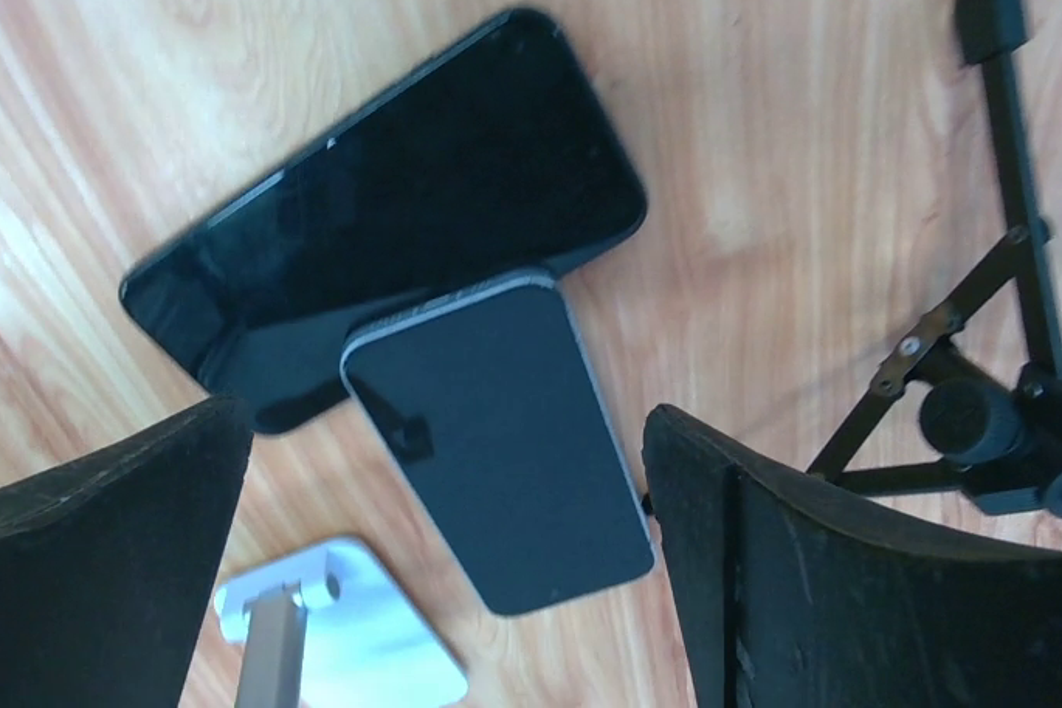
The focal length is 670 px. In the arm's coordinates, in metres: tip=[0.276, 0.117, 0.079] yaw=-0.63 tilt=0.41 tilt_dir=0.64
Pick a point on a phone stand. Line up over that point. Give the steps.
Phone stand: at (346, 646)
Going straight down, the gripper lands at: (428, 312)
Error right in the image ≈ -0.040 m
Error up in the image ≈ -0.158 m
Image right, in the arm's axes = (cos(yaw), sin(yaw)) = (cos(-0.63), sin(-0.63)) = (0.808, -0.589)
Image up, in the arm's axes = (-sin(yaw), cos(yaw)) = (0.589, 0.808)
Move = error right * image right + error up * image up = -0.040 * (0.808, -0.589) + (-0.158) * (0.589, 0.808) = (-0.125, -0.104) m
Target = tip + move = (0.276, 0.117) + (-0.125, -0.104) = (0.151, 0.013) m
Distance to move = sqrt((-0.125)^2 + (-0.104)^2) = 0.163 m
Lined up already (within 0.02 m)? 0.163 >= 0.02, so no
